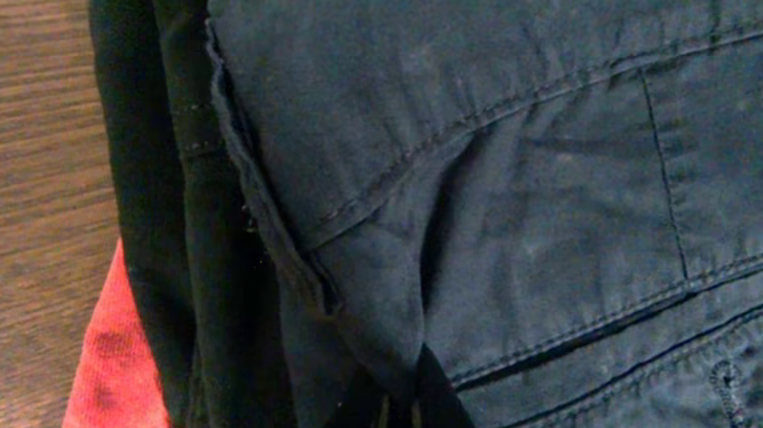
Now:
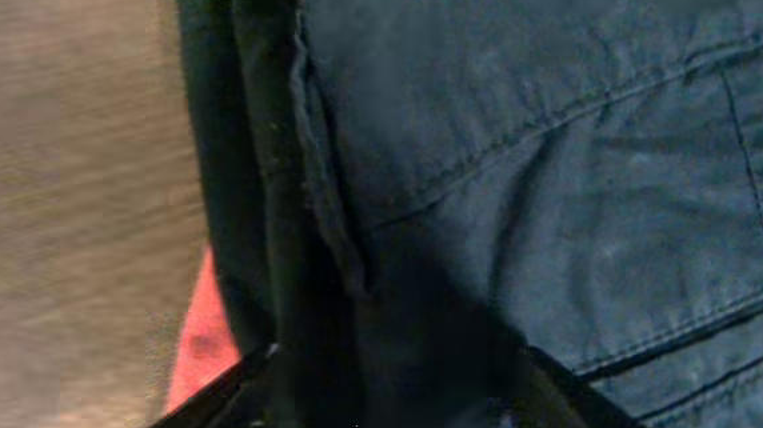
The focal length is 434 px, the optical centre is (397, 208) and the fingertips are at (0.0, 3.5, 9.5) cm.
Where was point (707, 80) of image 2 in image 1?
[629, 86]
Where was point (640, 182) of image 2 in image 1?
[564, 182]
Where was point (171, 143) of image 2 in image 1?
[77, 118]
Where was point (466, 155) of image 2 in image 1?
[399, 154]
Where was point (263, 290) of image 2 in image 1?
[178, 280]
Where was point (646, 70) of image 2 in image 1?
[573, 72]
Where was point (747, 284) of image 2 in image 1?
[656, 282]
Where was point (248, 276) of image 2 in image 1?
[163, 265]
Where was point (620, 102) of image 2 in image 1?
[548, 102]
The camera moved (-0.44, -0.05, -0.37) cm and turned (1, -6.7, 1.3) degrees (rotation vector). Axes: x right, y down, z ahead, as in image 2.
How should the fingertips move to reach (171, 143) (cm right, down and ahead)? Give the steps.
Match in image 1: (77, 118)
Lens distortion: small
Corrected for the turn = (77, 118) rotated by (-1, 6.7, -1.3) degrees = (149, 138)
Parallax in x = 149 − 171 = -22 px
Pixels from centre = 149 − 397 = -248 px
Depth = (focal length × move right − pixels from centre × move ahead) ÷ parallax = (434 × (-0.44) − (-248) × (-0.37)) ÷ (-22) = (-190.96 − 91.76) ÷ (-22) = -282.72 ÷ (-22) = 12.9 cm
Right of the camera = (x − centre x) × depth ÷ focal length = (171 − 397) × 12.9 ÷ 434 = -6.7 cm
Down from the camera = (y − centre y) × depth ÷ focal length = (143 − 208) × 12.9 ÷ 434 = -1.9 cm
Offset = (right, down, depth) − fingertips = (-6.7, -1.9, 12.9) − (0.0, 3.5, 9.5) = (-6.7, -5.4, 3.4) cm
Between the fingers? no
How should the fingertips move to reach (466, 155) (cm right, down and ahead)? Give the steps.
Match in image 1: (399, 154)
Lens distortion: small
Corrected for the turn = (399, 154) rotated by (-1, 6.7, -1.3) degrees = (449, 161)
Parallax in x = 449 − 466 = -17 px
Pixels from centre = 449 − 397 = 52 px
Depth = (focal length × move right − pixels from centre × move ahead) ÷ parallax = (434 × (-0.44) − 52 × (-0.37)) ÷ (-17) = (-190.96 − (-19.24)) ÷ (-17) = -171.72 ÷ (-17) = 10.1 cm
Right of the camera = (x − centre x) × depth ÷ focal length = (466 − 397) × 10.1 ÷ 434 = 1.6 cm
Down from the camera = (y − centre y) × depth ÷ focal length = (155 − 208) × 10.1 ÷ 434 = -1.2 cm
Offset = (right, down, depth) − fingertips = (1.6, -1.2, 10.1) − (0.0, 3.5, 9.5) = (1.6, -4.7, 0.6) cm
Between the fingers? no
